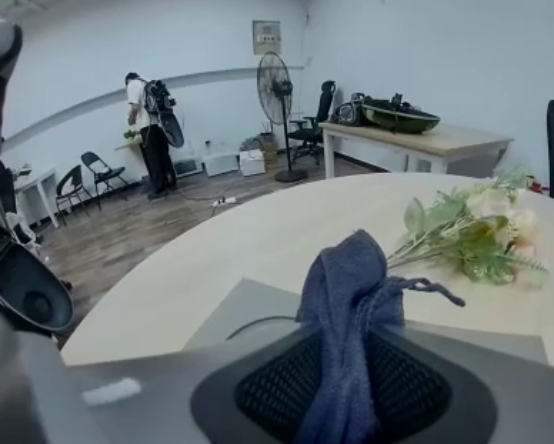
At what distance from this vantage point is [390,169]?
2.362m

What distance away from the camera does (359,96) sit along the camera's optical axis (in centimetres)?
122.3

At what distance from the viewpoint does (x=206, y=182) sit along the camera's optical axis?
313.0cm

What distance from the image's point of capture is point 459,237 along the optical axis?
0.177 metres

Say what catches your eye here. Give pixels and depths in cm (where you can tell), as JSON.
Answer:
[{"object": "walls", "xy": [503, 24]}, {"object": "long desk", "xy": [410, 142], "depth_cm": 77.0}]

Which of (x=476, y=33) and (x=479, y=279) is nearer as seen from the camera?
(x=479, y=279)

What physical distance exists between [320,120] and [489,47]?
2265 millimetres

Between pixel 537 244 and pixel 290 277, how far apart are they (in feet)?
1.238

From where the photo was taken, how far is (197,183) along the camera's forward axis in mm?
3140

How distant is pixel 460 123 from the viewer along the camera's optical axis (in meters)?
1.297

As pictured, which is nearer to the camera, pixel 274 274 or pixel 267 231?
pixel 274 274

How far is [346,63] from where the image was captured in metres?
2.403

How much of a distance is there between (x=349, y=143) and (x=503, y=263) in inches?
127.20

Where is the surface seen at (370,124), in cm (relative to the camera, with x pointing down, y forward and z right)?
(-59.1, 113.1, 53.1)

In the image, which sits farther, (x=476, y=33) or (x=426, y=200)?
(x=476, y=33)

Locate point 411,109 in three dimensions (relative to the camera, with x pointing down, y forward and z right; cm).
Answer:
(-68.4, 100.4, 75.6)

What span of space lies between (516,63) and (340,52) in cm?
228.9

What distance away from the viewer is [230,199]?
2.472 m
